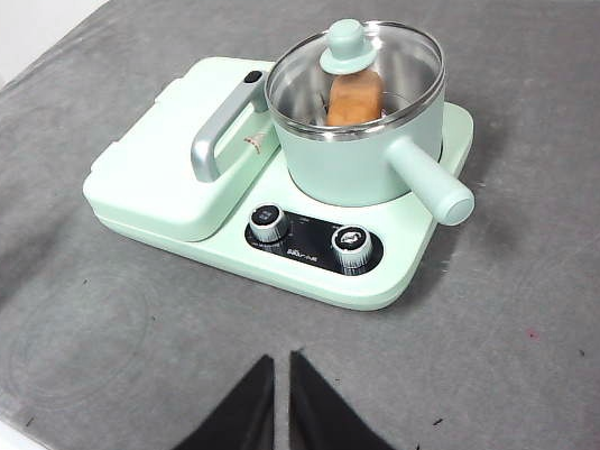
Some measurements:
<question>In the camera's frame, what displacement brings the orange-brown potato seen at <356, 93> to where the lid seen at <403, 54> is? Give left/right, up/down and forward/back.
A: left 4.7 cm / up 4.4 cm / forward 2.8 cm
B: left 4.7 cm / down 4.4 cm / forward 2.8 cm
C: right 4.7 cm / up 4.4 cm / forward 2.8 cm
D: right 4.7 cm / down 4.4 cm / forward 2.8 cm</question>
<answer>C</answer>
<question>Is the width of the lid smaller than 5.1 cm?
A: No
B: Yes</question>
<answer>A</answer>
